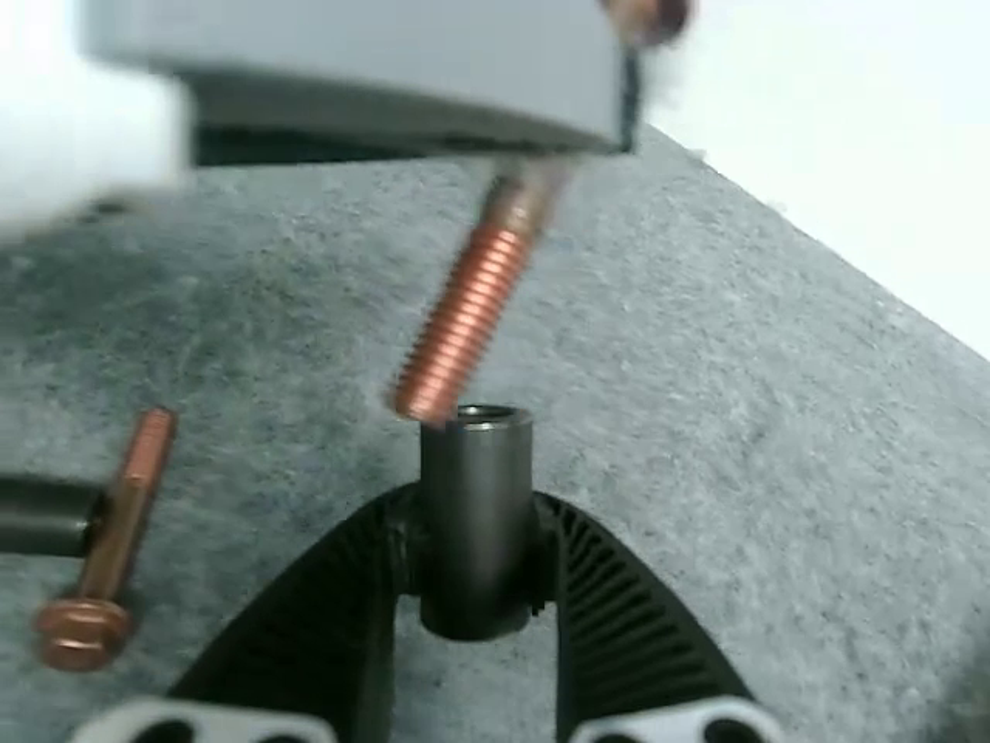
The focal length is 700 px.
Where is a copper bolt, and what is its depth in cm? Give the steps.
Pixel: (449, 349)
Edge pixels: (415, 418), (539, 162)
Size in the image = √((539 - 415)² + (418 - 162)²) = 284 px
Actual size ≈ 3.8 cm
Distance = focal length · actual size / size in the image = 700 · 3.8 / 284 = 9.4 cm
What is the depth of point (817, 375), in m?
0.33
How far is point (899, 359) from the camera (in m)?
0.36
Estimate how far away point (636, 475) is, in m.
0.25
